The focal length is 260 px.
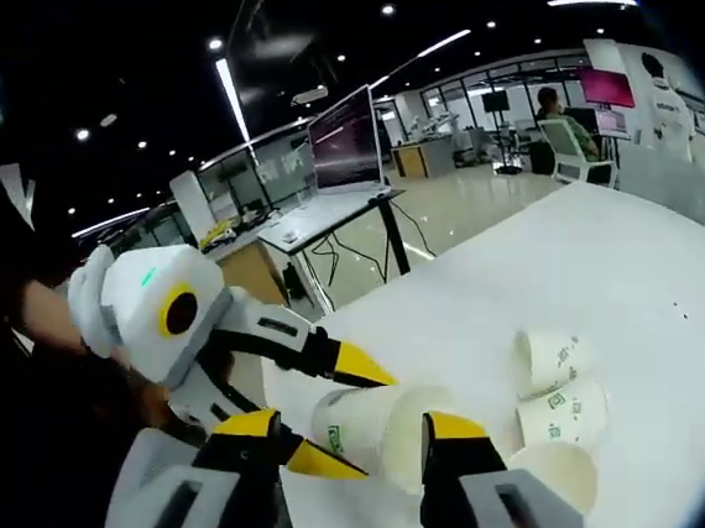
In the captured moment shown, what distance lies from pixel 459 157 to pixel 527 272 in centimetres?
463.4

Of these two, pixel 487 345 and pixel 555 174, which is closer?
pixel 487 345

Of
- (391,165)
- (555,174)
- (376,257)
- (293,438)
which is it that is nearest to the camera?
(293,438)

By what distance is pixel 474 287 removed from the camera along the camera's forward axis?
0.415 m

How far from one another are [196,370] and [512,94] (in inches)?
214.26

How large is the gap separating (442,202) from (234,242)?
2409 mm

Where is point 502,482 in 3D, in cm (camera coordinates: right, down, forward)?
(3.6, 5.0, 3.6)

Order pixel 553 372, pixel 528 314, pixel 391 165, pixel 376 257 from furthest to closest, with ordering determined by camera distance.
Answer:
pixel 391 165
pixel 376 257
pixel 528 314
pixel 553 372

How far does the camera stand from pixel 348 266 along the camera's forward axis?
7.865 ft

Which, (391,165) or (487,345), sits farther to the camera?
(391,165)

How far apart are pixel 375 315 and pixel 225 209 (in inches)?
223.17

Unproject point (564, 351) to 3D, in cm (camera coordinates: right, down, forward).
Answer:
(21.0, 8.0, 18.3)

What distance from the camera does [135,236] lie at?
453.0 cm

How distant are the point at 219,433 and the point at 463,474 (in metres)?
0.083

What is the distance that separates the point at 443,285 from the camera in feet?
1.483

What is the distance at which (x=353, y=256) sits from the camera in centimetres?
254.0

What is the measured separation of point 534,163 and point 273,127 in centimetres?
510.0

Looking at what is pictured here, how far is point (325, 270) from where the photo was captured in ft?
8.128

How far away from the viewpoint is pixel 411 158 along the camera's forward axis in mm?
4388

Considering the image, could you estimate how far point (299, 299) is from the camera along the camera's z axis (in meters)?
2.092

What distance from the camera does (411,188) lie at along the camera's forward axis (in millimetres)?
4078

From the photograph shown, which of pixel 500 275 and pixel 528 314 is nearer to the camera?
pixel 528 314

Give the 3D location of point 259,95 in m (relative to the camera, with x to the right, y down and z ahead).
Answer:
(-1.616, -3.032, 3.709)
